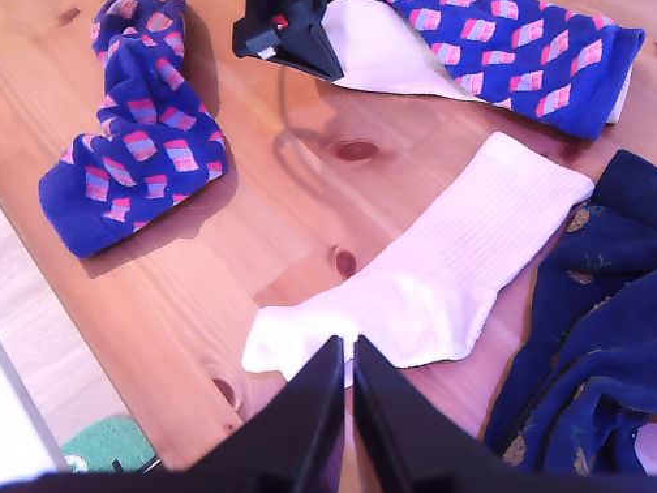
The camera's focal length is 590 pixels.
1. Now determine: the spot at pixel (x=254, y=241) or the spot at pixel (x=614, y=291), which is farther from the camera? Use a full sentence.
Comparing the spot at pixel (x=614, y=291) and the spot at pixel (x=254, y=241), the more distant object is the spot at pixel (x=254, y=241).
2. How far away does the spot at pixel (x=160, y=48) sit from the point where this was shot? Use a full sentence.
The camera sees the spot at pixel (x=160, y=48) at a depth of 15.7 inches.
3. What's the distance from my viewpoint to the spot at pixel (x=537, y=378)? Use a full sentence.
The depth of the spot at pixel (x=537, y=378) is 11.2 inches.
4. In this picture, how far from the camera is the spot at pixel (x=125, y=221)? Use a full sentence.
The camera's distance to the spot at pixel (x=125, y=221) comes out to 14.3 inches.
